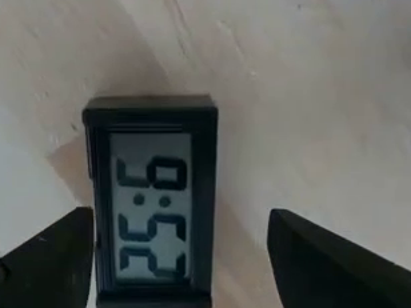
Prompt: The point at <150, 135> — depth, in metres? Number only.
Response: 0.106

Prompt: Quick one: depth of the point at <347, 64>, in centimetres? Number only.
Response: 11.9

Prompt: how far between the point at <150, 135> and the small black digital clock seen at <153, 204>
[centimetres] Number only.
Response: 2.0

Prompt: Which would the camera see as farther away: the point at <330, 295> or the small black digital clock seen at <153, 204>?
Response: small black digital clock seen at <153, 204>

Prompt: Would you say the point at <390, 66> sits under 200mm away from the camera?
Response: Yes

